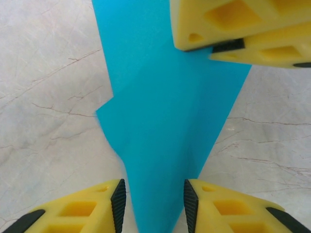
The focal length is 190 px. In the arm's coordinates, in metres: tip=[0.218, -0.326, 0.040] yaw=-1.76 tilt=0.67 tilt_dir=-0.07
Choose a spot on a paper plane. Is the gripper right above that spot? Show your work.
Paper plane: at (165, 121)
Going straight down, the gripper lands at: (157, 182)
Offset right in the image ≈ 0.005 m
Offset up in the image ≈ 0.038 m
Image right, in the arm's axes = (cos(yaw), sin(yaw)) = (cos(-1.76), sin(-1.76)) = (-0.188, -0.982)
Image up, in the arm's axes = (-sin(yaw), cos(yaw)) = (0.982, -0.188)
Move = offset right × image right + offset up × image up = 0.005 × (-0.188, -0.982) + 0.038 × (0.982, -0.188) = (0.036, -0.012) m
Goal = tip + move = (0.218, -0.326) + (0.036, -0.012) = (0.254, -0.338) m
Distance to move = √(0.036² + (-0.012)²) = 0.038 m
Lined up (within 0.02 m)? 0.038 ≥ 0.02, so no
